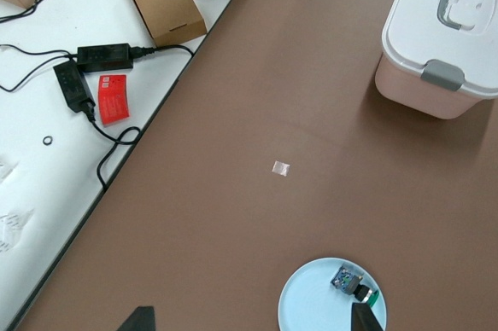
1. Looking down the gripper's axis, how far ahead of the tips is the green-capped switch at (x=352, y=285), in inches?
about 15.1 inches
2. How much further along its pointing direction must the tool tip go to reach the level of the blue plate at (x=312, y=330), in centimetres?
about 38.2 centimetres
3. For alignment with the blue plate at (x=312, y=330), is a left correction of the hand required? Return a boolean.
false
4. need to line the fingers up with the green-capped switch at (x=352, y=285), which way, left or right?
right
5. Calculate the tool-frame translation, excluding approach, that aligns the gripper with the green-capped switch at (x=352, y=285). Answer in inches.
right 5.4 inches and down 5.5 inches
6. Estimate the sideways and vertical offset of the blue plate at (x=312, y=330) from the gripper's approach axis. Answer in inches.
right 2.8 inches and down 8.7 inches
